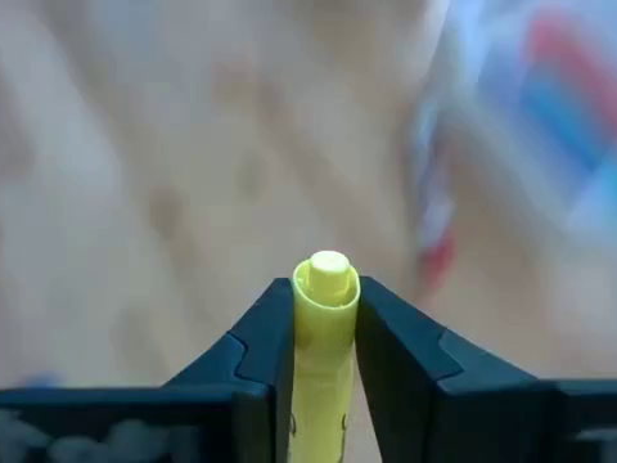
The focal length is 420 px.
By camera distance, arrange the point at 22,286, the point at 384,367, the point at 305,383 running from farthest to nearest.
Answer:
the point at 22,286, the point at 305,383, the point at 384,367

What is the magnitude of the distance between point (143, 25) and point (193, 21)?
0.040 m

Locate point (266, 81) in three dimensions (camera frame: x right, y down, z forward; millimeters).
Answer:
(-32, -113, 316)

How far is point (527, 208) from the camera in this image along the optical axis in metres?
0.299

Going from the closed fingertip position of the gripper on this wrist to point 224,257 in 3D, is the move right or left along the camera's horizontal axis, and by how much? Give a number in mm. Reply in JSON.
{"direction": "left", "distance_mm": 62}

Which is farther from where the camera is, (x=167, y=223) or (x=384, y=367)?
(x=167, y=223)

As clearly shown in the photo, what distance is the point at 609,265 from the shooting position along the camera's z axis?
29.0cm

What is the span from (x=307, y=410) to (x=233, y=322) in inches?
6.56

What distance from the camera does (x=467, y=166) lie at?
0.305 meters

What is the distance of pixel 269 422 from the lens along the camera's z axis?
56 mm

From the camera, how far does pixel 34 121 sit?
0.975 ft

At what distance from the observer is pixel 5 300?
26.1cm

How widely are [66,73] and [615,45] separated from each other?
417 millimetres

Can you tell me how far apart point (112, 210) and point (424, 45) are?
0.873 ft

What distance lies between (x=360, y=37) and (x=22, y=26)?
26.9cm

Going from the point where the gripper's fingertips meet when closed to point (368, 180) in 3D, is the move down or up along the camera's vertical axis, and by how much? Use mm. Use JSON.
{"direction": "up", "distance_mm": 54}

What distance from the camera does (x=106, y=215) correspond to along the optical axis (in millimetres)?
280

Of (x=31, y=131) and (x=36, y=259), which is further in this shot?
(x=31, y=131)

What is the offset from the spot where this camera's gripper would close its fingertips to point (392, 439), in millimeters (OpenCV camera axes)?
(10, 21, -30)

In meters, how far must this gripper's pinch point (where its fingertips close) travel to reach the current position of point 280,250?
0.172

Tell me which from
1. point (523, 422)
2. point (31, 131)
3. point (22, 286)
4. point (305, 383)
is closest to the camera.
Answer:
point (523, 422)

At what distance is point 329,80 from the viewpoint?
31.9 cm

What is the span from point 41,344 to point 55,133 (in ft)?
0.488

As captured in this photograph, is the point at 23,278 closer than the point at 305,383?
No

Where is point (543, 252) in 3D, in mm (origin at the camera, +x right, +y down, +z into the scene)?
(159, 14, 290)

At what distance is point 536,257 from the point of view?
289mm

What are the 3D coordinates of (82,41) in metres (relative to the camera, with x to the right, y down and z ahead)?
(-0.177, -0.149, 0.318)
